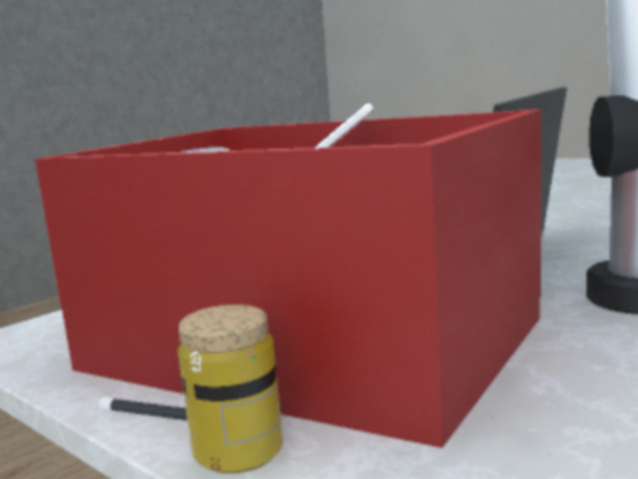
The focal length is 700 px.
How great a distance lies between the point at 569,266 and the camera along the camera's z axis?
949 mm

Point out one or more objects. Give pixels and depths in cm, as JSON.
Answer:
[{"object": "pen", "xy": [144, 408], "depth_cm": 59.3}, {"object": "jar", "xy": [230, 388], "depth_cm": 47.6}]

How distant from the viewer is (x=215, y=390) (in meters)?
0.476

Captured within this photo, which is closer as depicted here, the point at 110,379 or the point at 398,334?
the point at 398,334

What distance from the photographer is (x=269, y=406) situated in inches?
19.53

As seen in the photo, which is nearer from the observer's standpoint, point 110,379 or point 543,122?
point 110,379

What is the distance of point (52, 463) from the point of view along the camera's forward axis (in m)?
1.949

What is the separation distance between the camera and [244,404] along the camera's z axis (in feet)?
1.578

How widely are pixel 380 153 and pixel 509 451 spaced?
23.1cm

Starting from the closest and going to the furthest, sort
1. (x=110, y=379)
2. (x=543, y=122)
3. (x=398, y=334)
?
(x=398, y=334) < (x=110, y=379) < (x=543, y=122)

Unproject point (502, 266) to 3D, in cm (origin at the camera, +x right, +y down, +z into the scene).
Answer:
(16.1, 2.4, 62.6)

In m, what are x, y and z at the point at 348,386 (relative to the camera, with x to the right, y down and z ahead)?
(0.023, 0.114, 0.541)

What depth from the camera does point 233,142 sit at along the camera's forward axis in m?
0.898

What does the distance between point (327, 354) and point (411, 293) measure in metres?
0.092

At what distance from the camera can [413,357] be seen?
0.507 m

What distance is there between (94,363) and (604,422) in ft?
1.536

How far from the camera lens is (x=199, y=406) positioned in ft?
1.588

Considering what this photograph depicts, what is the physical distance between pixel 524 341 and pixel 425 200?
292 mm
